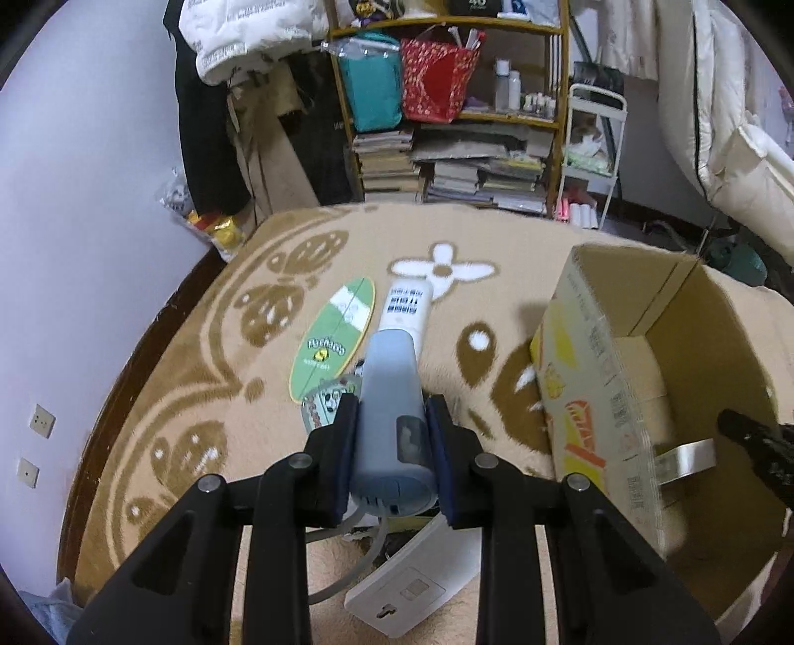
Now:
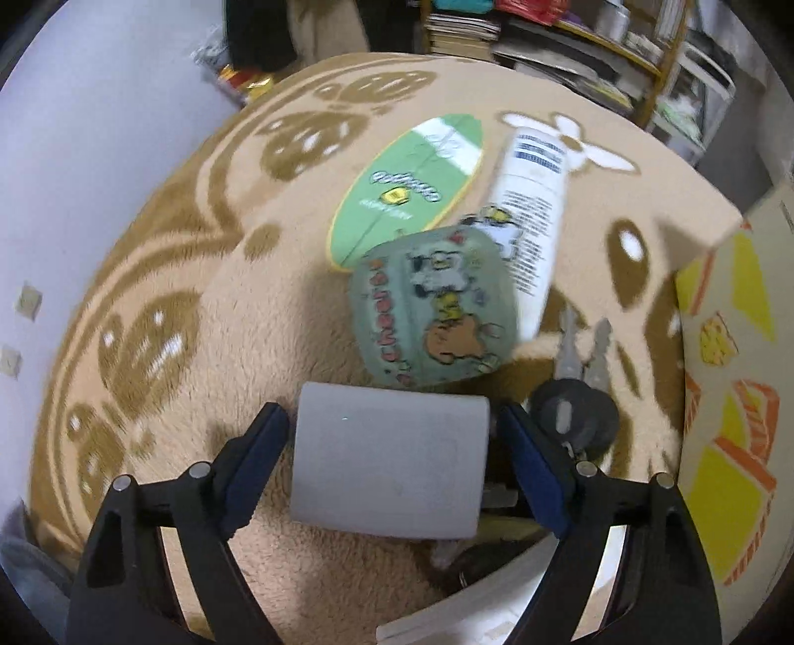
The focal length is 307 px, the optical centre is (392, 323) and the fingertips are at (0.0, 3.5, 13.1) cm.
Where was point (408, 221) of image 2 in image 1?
[328, 370]
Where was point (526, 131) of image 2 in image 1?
[399, 283]
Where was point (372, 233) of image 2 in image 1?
[311, 380]
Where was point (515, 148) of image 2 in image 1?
[389, 303]
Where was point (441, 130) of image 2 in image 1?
[346, 298]
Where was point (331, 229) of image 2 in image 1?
[290, 380]
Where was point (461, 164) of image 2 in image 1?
[357, 324]
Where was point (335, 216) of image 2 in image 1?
[291, 371]
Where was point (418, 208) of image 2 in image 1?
[333, 361]
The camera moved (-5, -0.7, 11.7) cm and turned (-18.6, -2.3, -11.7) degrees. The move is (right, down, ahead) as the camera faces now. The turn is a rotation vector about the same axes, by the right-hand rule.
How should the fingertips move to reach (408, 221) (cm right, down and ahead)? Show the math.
Match in image 1: (328, 370)
Lens distortion: small
Without the rotation = (328, 370) rotated by (18.6, 2.3, 11.7) degrees = (342, 257)
Parallax in x = 342 − 408 = -66 px
Pixels from centre = 342 − 392 = -50 px
Depth = (focal length × move right − pixels from centre × move ahead) ÷ parallax = (307 × (-5) − (-50) × 11.7) ÷ (-66) = (-1535 − (-585)) ÷ (-66) = -950 ÷ (-66) = 14.4 cm
Right of the camera ≈ 0.8 cm
Down from the camera ≈ -5.0 cm
Offset = (right, down, depth) − fingertips = (0.8, -5.0, 14.4) − (0.0, 3.5, 13.1) = (0.8, -8.5, 1.3) cm
Between the fingers? no
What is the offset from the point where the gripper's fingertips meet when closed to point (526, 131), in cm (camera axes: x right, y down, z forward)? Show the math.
Match in image 1: (399, 283)
Lens distortion: too large to triangulate
Depth by eye ≈ 14.7 cm
Right of the camera ≈ 8.2 cm
Down from the camera ≈ -11.7 cm
Offset = (right, down, depth) − fingertips = (8.2, -11.7, 14.7) − (0.0, 3.5, 13.1) = (8.2, -15.2, 1.6) cm
Between the fingers? no
